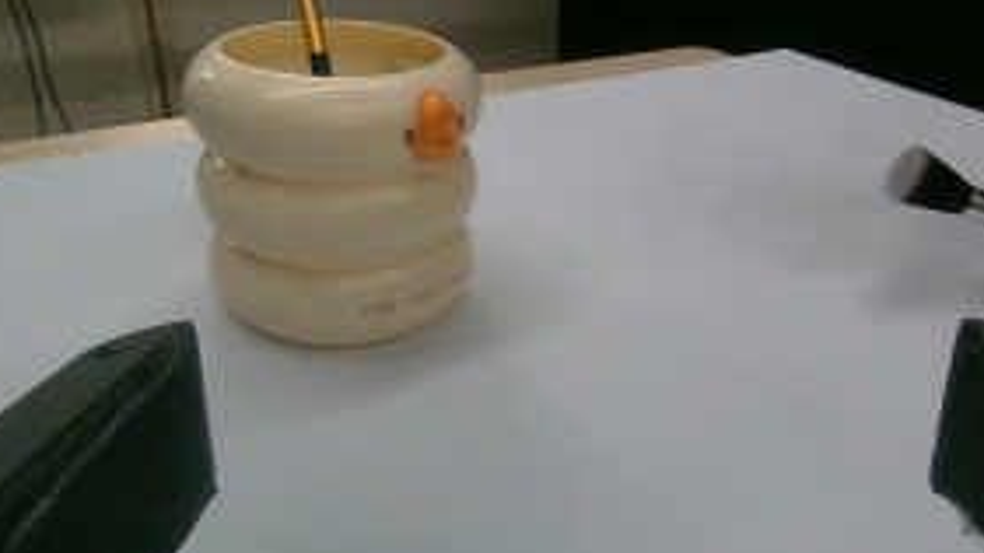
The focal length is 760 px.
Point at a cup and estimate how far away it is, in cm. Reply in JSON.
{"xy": [337, 180], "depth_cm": 24.2}
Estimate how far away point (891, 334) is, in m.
0.31
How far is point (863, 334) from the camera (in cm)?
31.0
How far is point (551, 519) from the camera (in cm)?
21.9
